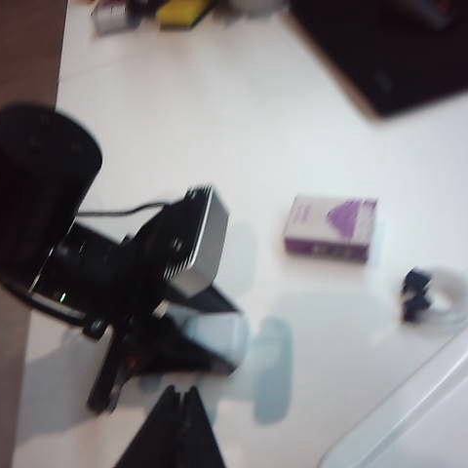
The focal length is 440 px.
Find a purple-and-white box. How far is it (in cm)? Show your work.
Location: (331, 226)
Opposite edges: (287, 221), (372, 232)
Apparent span = sqrt((372 - 287)^2 + (232 - 221)^2) = 86 px
Real span ≈ 7.4 cm
Depth = focal length * real span / apparent span = 440 * 7.4 / 86 = 37.9 cm
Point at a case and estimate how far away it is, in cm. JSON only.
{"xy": [222, 339], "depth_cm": 35.2}
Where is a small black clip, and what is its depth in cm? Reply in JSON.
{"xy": [415, 290], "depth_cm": 34.5}
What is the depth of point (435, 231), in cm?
39.7
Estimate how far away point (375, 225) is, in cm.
41.6
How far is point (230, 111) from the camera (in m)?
0.596
